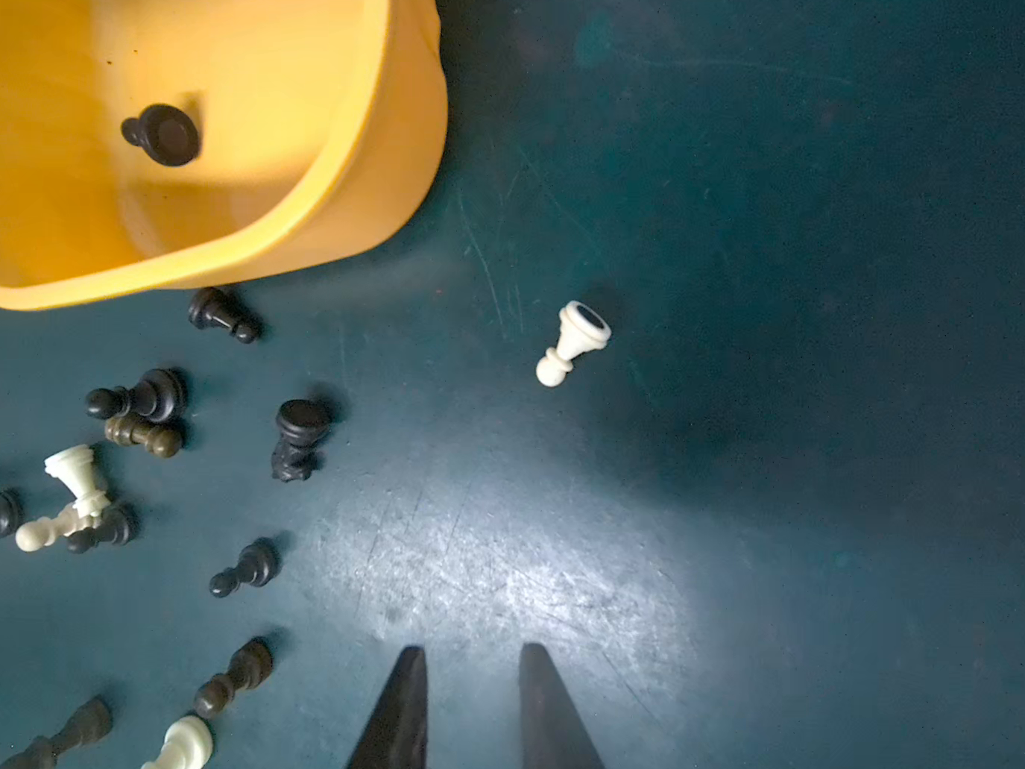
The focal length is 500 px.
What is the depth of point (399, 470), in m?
0.181
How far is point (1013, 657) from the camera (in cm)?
12.6
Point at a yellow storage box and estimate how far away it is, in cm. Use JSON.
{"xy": [33, 49], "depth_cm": 17.7}
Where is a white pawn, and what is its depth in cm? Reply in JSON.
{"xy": [584, 329], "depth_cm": 14.2}
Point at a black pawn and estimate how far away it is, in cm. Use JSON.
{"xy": [157, 397], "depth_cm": 20.1}
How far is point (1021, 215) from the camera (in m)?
0.121
